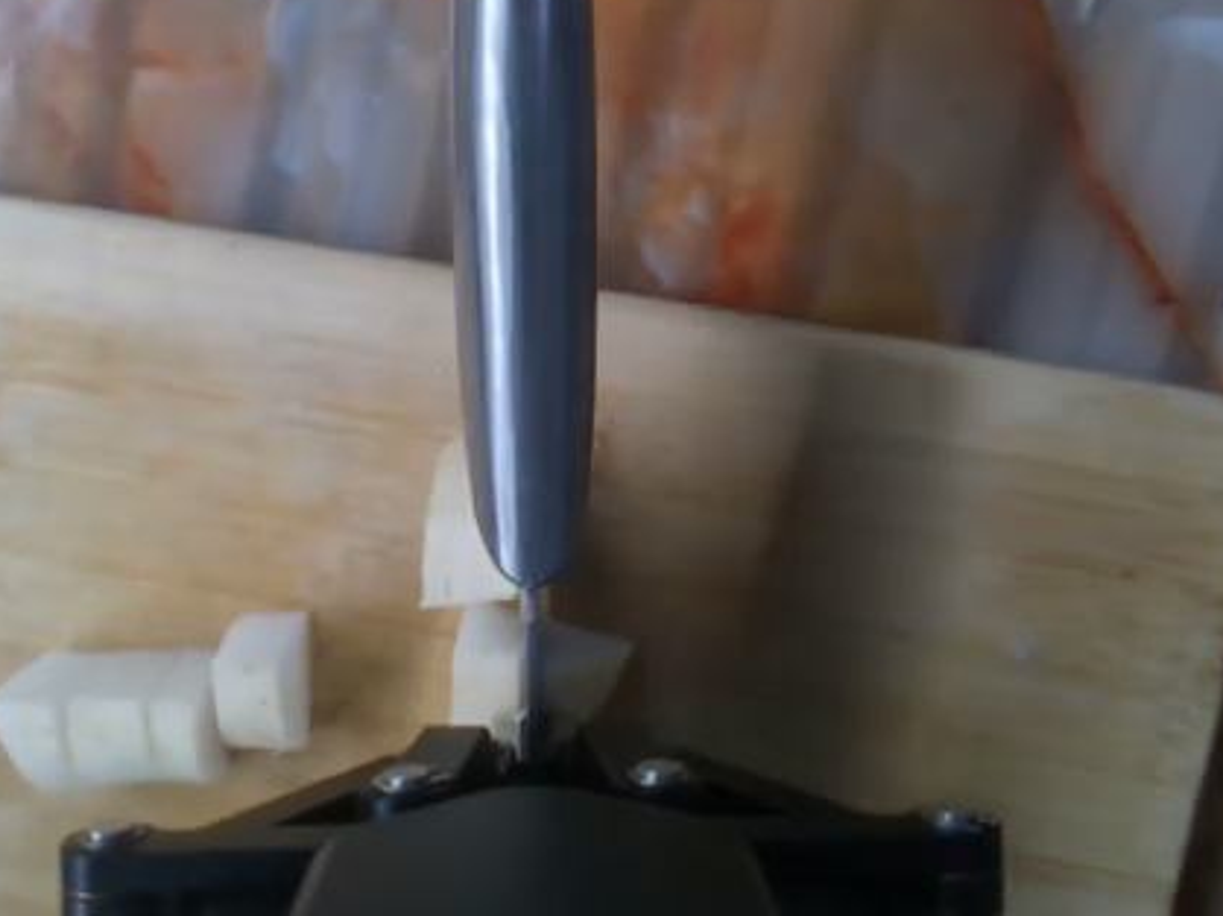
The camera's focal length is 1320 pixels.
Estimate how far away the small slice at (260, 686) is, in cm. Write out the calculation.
Actual size ≈ 2.6 cm
Edges: (260, 616), (260, 747)
Apparent size = 747 − 616 = 131 px
Depth = focal length × actual size ÷ apparent size = 1320 × 2.6 ÷ 131 = 26.2 cm
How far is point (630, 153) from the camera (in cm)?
28.2
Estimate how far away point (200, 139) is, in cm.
29.6
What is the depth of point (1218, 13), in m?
0.262
